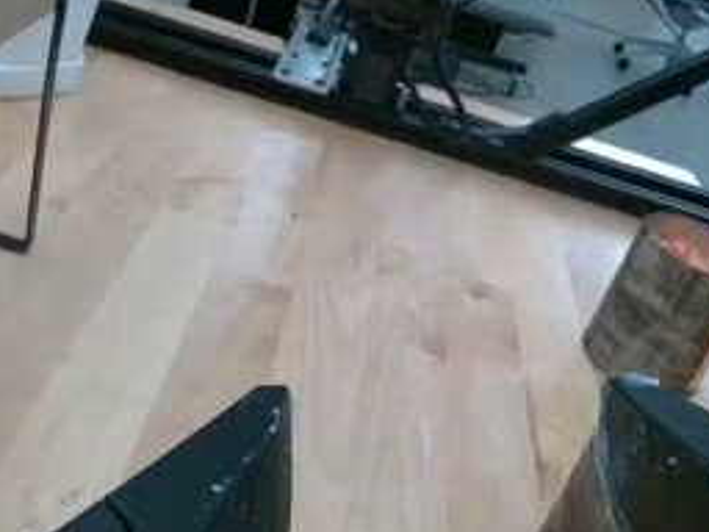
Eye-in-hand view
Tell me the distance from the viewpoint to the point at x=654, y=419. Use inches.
The camera sees the point at x=654, y=419 at a depth of 3.6 inches.
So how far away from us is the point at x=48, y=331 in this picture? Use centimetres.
The estimated depth of the point at x=48, y=331 from the camera is 42.9 centimetres.
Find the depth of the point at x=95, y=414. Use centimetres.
Relative to the camera, the point at x=95, y=414 sits at a depth of 39.1 centimetres.
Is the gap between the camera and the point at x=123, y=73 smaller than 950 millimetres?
yes
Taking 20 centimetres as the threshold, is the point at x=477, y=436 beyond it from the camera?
yes
